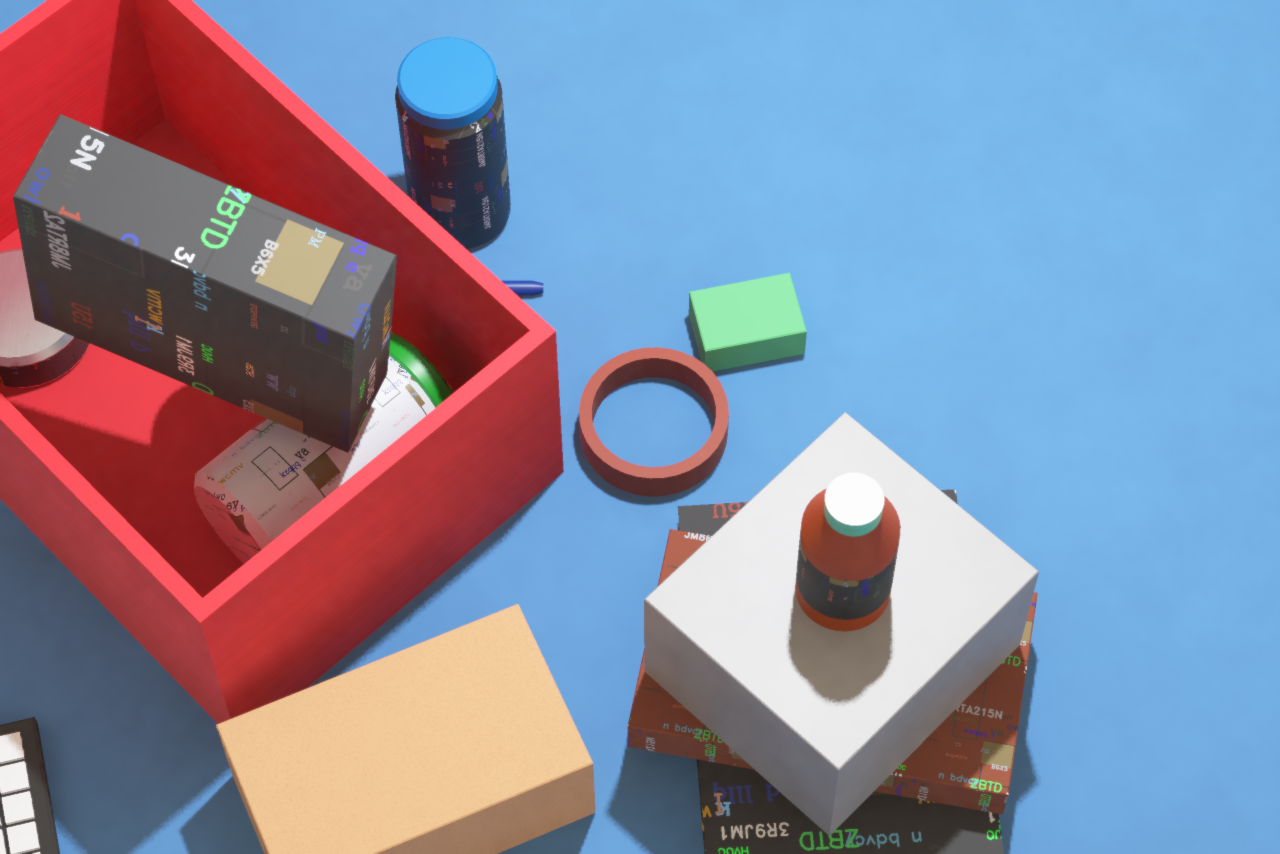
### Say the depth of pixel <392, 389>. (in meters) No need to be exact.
1.8

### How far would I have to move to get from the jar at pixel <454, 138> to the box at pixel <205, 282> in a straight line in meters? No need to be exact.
0.3

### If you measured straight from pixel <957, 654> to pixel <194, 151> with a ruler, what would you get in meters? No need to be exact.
0.6

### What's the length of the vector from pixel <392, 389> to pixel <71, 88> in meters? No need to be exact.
0.3

